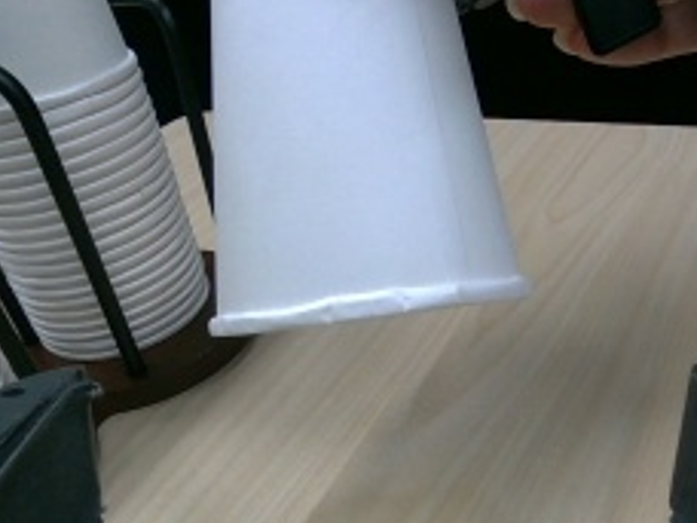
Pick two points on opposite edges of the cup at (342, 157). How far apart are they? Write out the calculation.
Real size ≈ 5.9 cm
Edges: (215, 157), (490, 157)
Size in pixels = 490 - 215 = 275 px
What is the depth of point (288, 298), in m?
0.133
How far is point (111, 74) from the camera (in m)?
0.219
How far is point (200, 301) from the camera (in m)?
0.278
